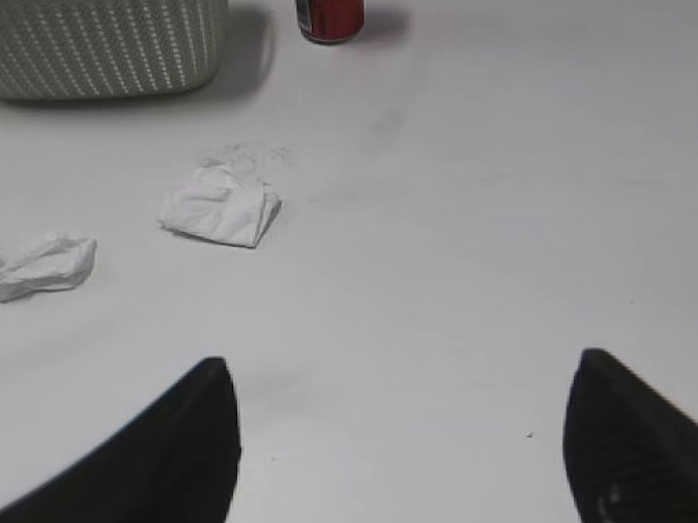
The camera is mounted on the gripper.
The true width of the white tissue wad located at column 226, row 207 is 6.5 centimetres.
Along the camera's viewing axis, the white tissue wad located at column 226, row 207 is 42.5 centimetres out.
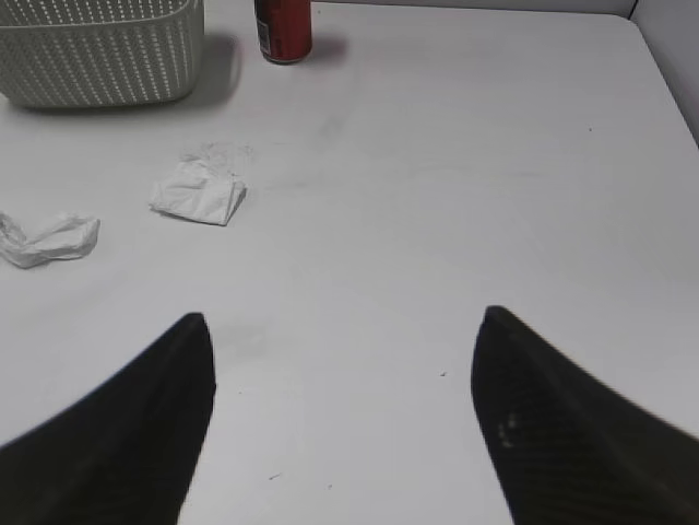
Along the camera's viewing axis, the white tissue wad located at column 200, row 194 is 42.4 centimetres out.
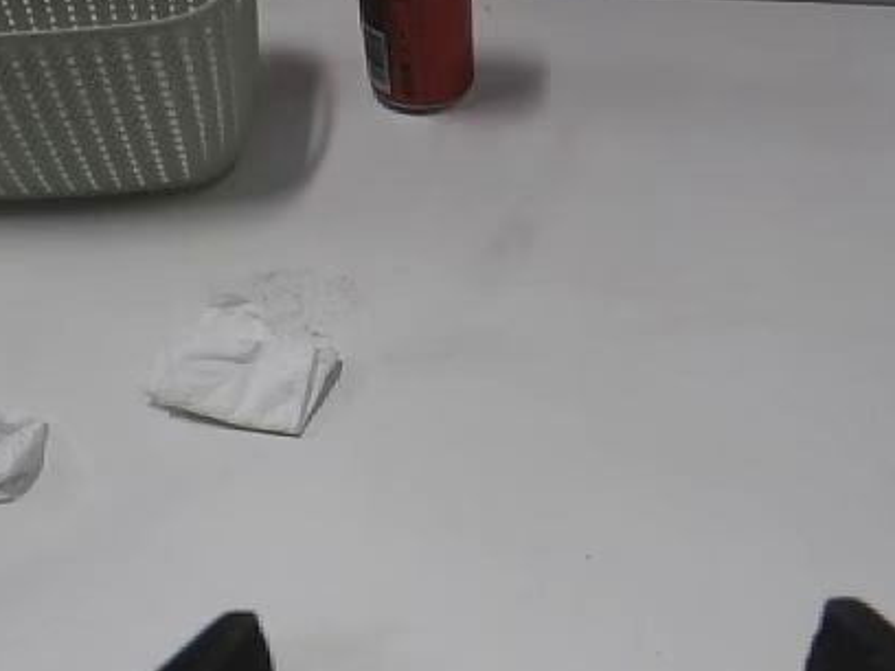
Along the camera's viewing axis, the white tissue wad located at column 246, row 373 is 42.5 centimetres out.
